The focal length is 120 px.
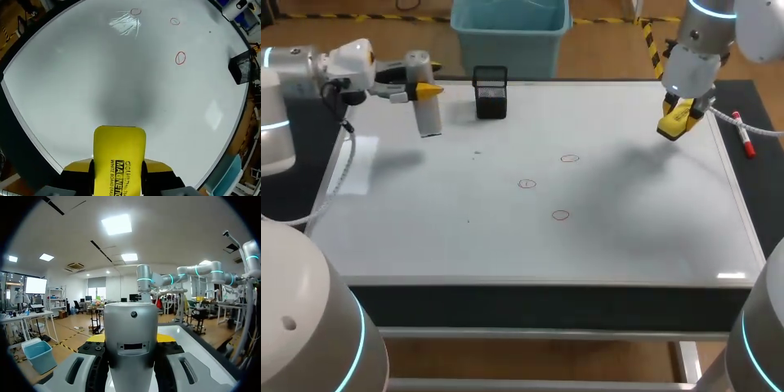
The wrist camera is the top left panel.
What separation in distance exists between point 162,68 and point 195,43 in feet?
0.47

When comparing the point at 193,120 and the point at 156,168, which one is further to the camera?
the point at 193,120

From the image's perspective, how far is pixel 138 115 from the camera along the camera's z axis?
0.21m

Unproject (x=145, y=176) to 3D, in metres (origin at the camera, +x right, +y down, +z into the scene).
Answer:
(0.013, 0.057, 0.072)

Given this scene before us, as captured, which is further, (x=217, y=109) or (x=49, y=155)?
(x=217, y=109)

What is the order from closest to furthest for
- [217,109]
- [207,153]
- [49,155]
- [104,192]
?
[104,192] < [49,155] < [207,153] < [217,109]

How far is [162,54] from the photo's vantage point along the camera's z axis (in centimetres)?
23.3

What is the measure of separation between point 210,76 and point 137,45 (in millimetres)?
195

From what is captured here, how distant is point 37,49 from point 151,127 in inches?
12.18

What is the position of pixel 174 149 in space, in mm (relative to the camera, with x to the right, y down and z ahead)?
(89, 99, 206)

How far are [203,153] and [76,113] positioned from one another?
0.29 meters

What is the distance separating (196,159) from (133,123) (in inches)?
6.81

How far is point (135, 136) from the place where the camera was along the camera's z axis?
0.09 m

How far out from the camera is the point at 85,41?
21.5 centimetres

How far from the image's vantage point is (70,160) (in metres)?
0.17

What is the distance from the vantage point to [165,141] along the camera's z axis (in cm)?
20.6

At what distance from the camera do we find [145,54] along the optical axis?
0.744 ft

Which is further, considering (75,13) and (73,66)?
(75,13)

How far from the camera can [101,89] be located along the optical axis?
0.20 meters

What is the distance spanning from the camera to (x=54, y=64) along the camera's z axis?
0.20m

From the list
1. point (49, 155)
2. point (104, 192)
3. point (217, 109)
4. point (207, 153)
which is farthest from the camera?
point (217, 109)

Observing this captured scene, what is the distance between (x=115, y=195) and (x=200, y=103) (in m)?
0.24

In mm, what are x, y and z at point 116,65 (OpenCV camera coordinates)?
(-25, -61, 215)
